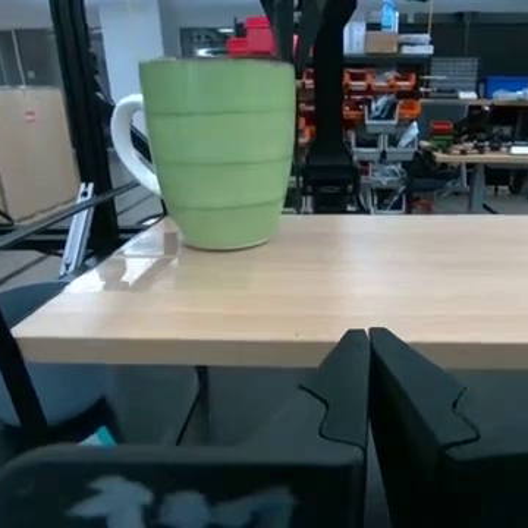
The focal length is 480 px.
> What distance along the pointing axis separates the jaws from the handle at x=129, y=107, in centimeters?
22.6
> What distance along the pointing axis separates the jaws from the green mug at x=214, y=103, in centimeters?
16.8
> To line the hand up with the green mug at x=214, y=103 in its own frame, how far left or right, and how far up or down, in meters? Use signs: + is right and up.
[-0.065, 0.048]
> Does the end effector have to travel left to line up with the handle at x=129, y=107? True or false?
true
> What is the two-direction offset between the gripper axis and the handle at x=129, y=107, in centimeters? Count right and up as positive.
[-13.3, 4.4]
